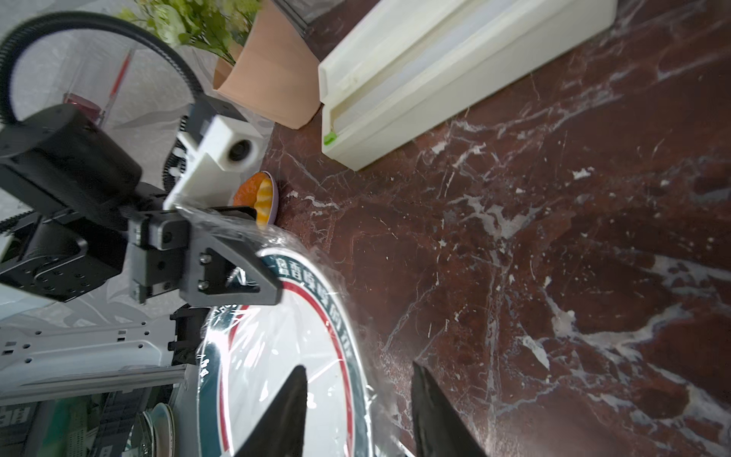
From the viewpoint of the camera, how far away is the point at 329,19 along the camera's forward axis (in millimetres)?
662

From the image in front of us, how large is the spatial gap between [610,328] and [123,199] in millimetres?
409

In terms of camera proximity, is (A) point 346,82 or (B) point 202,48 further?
(B) point 202,48

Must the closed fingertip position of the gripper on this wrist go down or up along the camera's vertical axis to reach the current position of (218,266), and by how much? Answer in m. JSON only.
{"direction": "up", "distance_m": 0.024}

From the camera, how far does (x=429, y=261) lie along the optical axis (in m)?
0.32

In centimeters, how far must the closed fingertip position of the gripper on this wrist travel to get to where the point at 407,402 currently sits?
25.1

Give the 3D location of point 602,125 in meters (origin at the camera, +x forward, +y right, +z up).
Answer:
(0.238, 0.228, 0.091)

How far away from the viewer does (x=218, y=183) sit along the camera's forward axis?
0.673 feet

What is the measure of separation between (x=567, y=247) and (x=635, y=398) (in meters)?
0.11

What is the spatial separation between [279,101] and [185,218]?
1.377 feet

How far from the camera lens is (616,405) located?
0.19 meters

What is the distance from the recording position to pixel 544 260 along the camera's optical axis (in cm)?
24.4

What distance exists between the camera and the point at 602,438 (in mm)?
194

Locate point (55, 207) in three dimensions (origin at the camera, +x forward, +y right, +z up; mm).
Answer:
(200, -235, 16)

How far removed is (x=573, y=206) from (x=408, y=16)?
0.966 feet

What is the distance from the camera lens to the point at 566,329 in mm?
222

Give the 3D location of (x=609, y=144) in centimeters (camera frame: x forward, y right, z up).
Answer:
(23.2, 22.9, 7.3)

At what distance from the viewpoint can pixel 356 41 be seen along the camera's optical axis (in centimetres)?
40.0

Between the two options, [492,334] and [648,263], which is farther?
[492,334]

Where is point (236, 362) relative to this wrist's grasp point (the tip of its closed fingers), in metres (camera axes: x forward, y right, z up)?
(0.114, -0.099, -0.050)

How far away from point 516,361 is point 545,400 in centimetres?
3.2

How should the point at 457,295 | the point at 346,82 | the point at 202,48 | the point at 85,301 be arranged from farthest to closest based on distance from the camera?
the point at 85,301, the point at 202,48, the point at 346,82, the point at 457,295

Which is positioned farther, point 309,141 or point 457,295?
point 309,141

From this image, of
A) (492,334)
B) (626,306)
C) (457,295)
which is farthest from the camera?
(457,295)

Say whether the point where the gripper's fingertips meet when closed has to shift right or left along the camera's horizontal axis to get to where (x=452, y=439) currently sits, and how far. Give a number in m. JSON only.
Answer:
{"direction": "right", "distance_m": 0.022}

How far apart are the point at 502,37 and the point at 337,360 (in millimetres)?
307

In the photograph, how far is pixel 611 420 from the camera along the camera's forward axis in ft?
0.63
